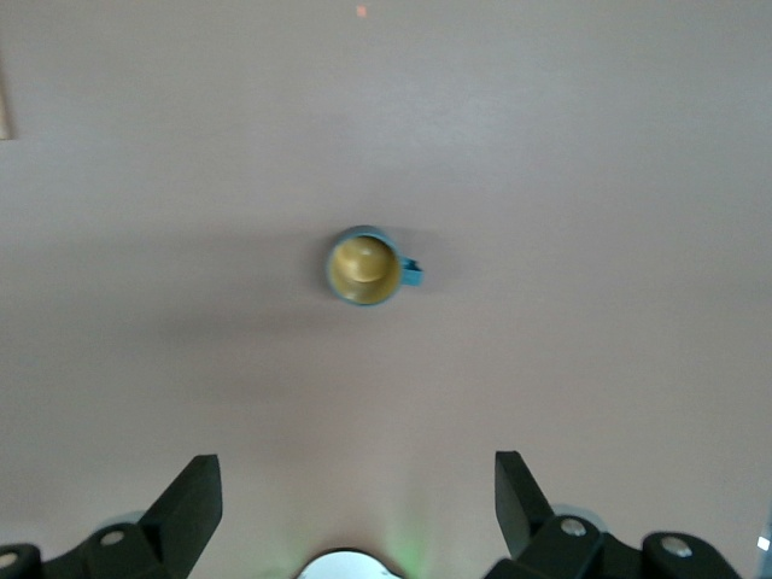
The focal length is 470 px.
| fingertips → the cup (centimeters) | 44.0 |
